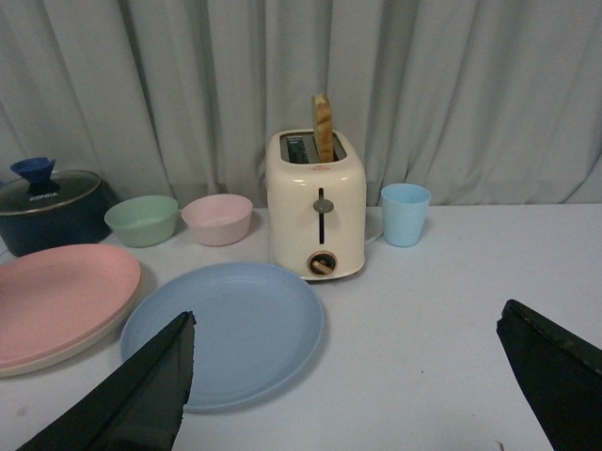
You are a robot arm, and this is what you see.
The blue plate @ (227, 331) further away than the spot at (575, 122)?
No.
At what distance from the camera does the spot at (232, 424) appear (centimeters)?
35.0 cm.
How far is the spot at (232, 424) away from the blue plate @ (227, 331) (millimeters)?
119 mm.
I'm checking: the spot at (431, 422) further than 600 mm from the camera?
No.
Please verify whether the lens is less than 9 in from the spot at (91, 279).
No.
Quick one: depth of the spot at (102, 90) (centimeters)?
58.7 cm.
